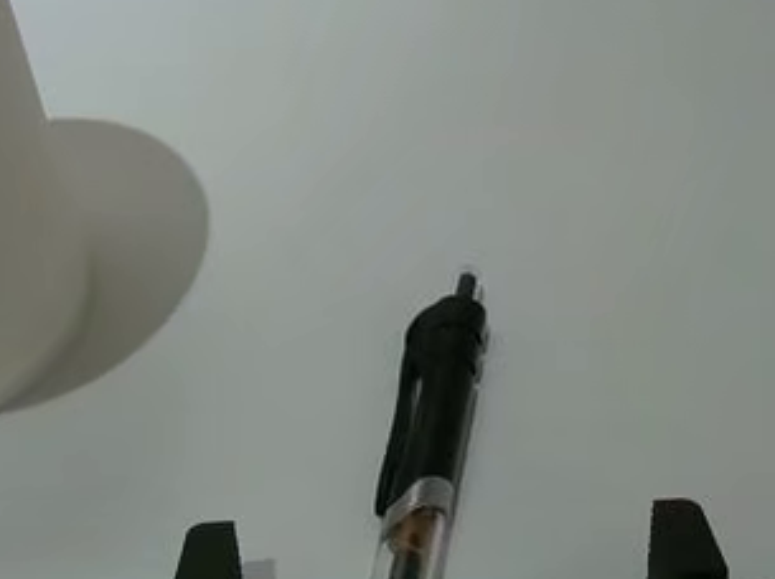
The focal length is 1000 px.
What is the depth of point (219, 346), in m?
0.242
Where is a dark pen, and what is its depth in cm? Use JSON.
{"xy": [440, 366], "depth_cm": 21.6}
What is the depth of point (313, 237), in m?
0.260
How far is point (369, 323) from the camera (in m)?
0.242
